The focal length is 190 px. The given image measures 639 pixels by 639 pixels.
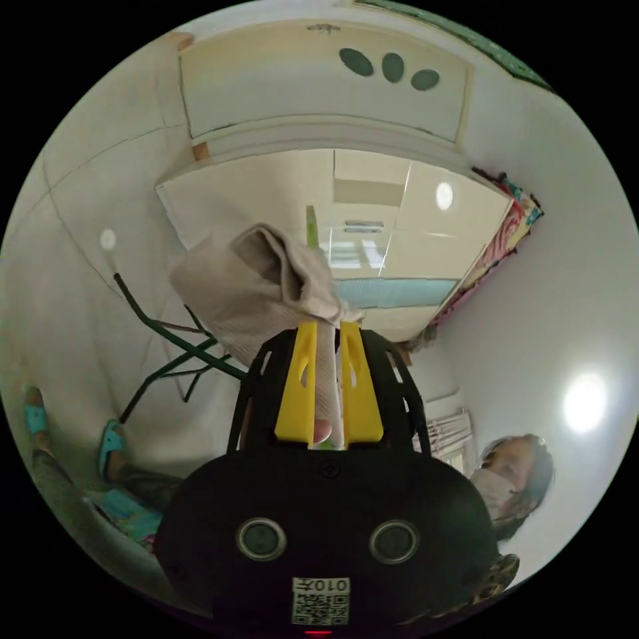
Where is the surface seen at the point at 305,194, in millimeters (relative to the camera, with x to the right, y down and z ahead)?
(-95, -678, 829)

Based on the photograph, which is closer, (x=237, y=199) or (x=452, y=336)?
(x=237, y=199)

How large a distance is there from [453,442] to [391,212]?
10.116 ft

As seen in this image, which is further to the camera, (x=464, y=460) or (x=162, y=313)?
(x=464, y=460)

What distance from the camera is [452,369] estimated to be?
2761 millimetres

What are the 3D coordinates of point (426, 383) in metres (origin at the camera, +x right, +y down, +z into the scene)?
(1.696, 0.953, 2.707)

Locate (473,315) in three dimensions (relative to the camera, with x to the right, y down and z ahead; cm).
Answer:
(213.1, -14.7, 214.4)

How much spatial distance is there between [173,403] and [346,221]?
1.478 metres

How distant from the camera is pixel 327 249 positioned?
1177 millimetres

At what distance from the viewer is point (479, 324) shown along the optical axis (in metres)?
2.047

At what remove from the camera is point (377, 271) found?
4.676ft

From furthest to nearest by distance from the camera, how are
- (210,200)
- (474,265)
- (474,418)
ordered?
(474,418), (474,265), (210,200)

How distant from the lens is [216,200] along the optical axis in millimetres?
764

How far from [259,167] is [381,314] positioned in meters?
1.773

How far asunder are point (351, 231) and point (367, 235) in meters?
0.111

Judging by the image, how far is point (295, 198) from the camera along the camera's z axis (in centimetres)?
84.3

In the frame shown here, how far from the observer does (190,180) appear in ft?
2.020

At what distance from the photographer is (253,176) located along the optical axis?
697 millimetres

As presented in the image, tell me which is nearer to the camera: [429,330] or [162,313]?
[162,313]

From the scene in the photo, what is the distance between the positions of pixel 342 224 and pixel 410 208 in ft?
1.428

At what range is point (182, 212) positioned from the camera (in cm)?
76.0

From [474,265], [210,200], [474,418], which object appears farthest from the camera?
[474,418]

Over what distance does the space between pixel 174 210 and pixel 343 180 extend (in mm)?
950
